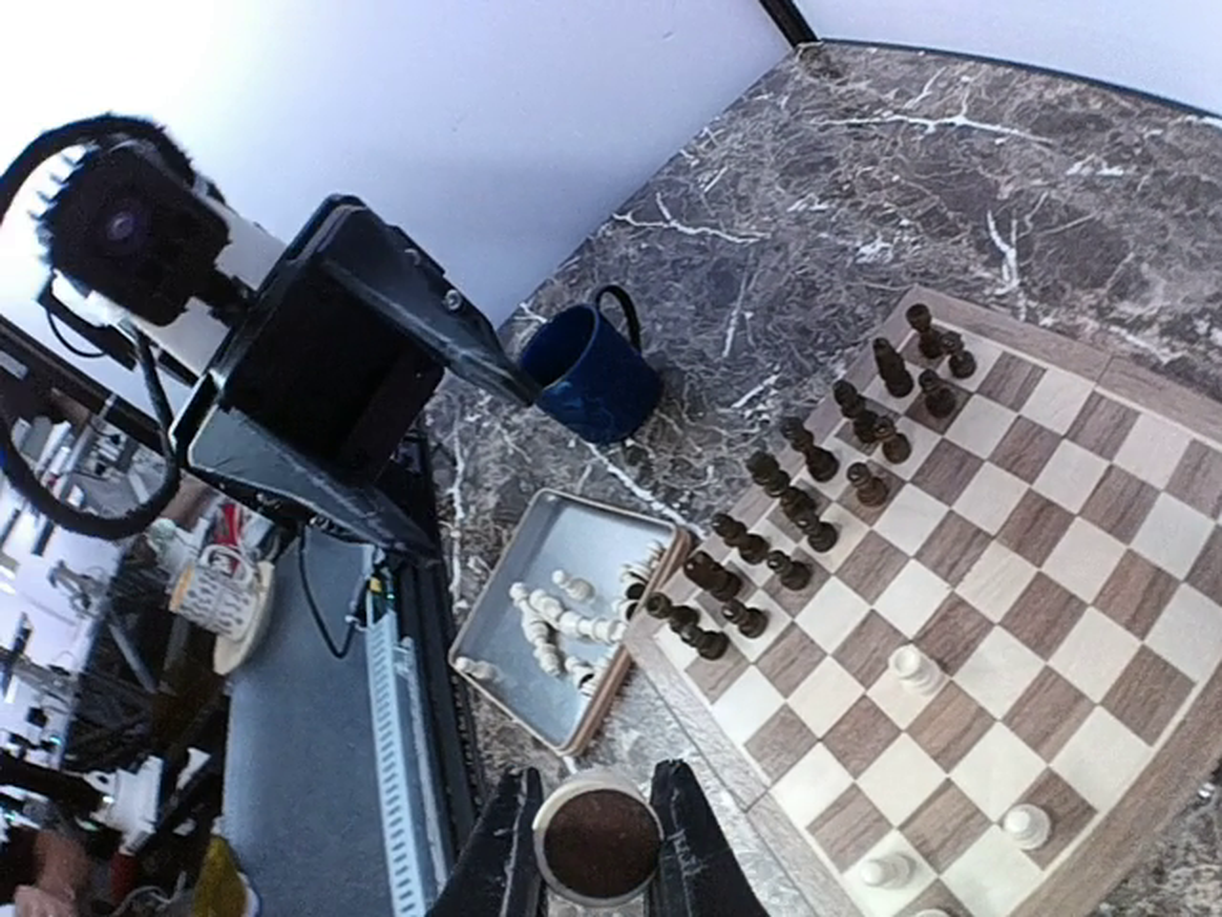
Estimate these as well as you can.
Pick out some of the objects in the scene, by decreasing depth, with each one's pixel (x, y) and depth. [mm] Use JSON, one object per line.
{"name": "gray tray", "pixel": [592, 541], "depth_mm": 489}
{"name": "dark blue mug", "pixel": [596, 383], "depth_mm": 484}
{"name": "white chess piece", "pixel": [577, 589], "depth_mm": 458}
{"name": "dark brown chess piece", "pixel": [753, 549], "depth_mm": 344}
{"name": "dark brown chess piece", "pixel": [821, 465], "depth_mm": 341}
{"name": "dark brown chess piece", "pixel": [699, 568], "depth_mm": 333}
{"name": "dark brown chess piece", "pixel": [892, 369], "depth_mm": 325}
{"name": "dark brown chess piece", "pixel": [850, 402], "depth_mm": 322}
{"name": "dark brown chess piece", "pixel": [793, 575], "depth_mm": 321}
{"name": "dark brown chess piece", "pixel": [751, 621], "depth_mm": 320}
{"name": "dark brown chess piece", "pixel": [762, 467], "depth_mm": 318}
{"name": "dark brown chess piece", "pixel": [919, 316], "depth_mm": 318}
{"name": "dark brown chess piece", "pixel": [896, 447], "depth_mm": 313}
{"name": "dark brown chess piece", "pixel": [871, 490], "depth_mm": 311}
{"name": "dark brown chess piece", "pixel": [961, 362], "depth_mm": 308}
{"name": "dark brown chess piece", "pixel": [938, 398], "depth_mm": 307}
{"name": "white chess piece", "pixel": [919, 673], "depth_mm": 239}
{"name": "wooden chessboard", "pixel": [999, 681], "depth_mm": 226}
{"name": "white chess piece", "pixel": [888, 870], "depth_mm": 213}
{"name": "white chess piece", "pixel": [1030, 828], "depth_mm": 161}

